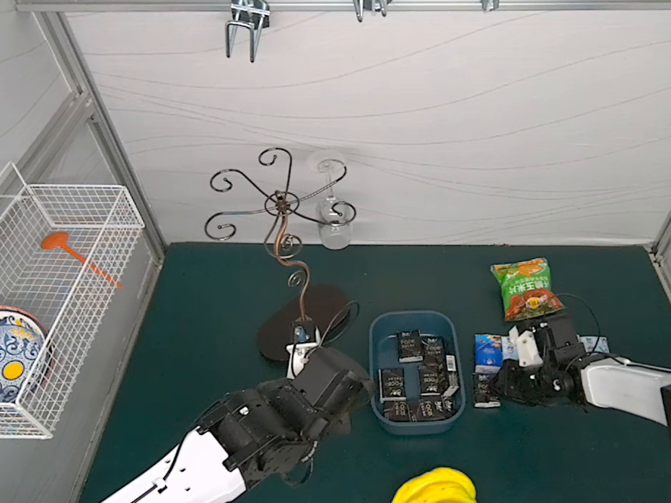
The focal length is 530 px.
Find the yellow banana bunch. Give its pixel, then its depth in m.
(442, 487), 0.821 m
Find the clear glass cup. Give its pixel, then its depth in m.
(335, 233), 1.014 m
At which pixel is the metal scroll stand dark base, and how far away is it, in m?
(317, 315), 1.089 m
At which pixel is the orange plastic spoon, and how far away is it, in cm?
(58, 239), 81.1 cm
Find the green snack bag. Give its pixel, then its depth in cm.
(526, 287), 110.0 cm
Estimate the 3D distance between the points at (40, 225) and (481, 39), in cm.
76.6
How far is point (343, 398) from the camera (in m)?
0.563
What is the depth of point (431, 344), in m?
1.042
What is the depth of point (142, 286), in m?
1.208
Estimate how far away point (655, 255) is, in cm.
125.2
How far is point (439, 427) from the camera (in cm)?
93.2
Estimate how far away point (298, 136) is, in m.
1.056
